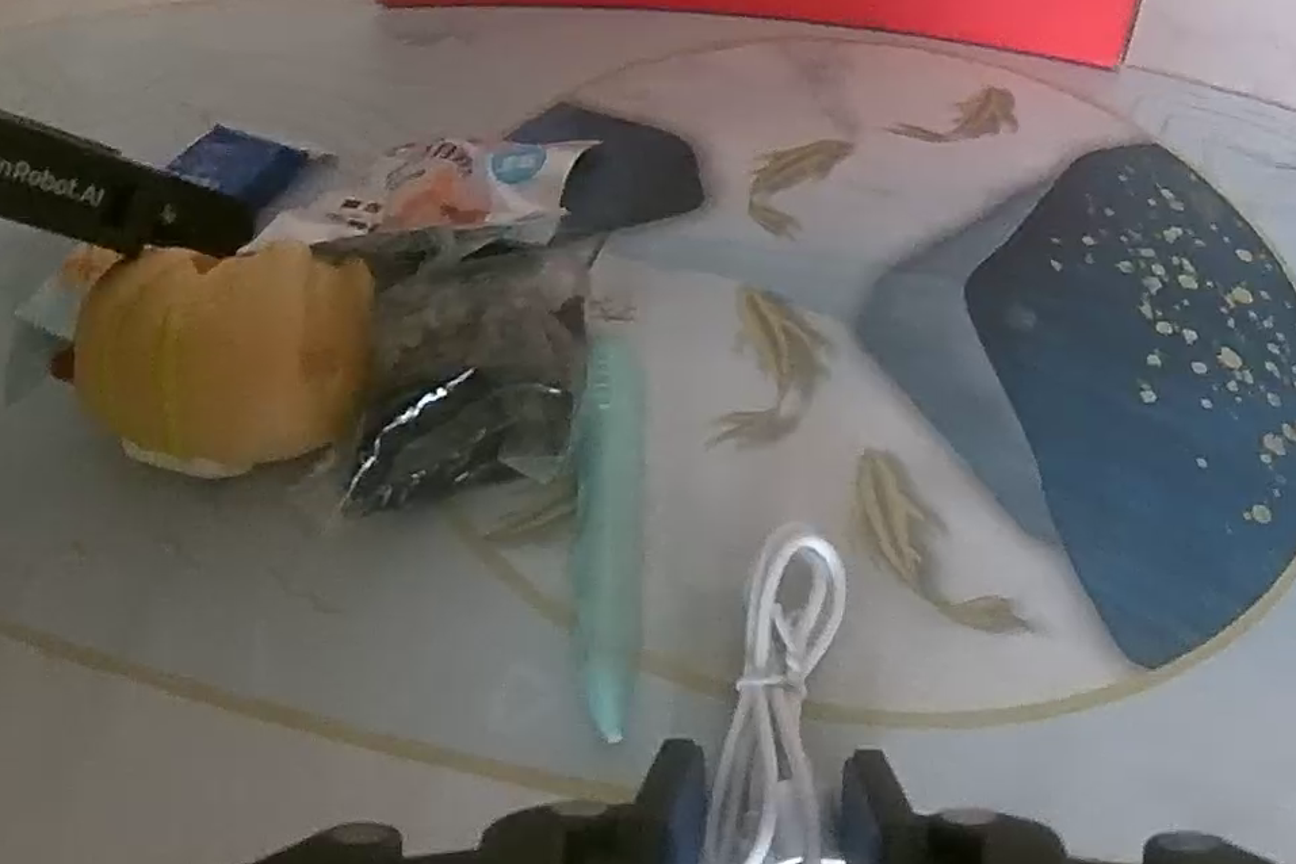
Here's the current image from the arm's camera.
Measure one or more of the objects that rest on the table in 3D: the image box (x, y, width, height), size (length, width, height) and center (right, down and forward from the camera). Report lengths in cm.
black plastic packet: [340, 249, 252, 264], [5.3, 4.2, 3.3], [-3.9, -1.1, 20.9] cm

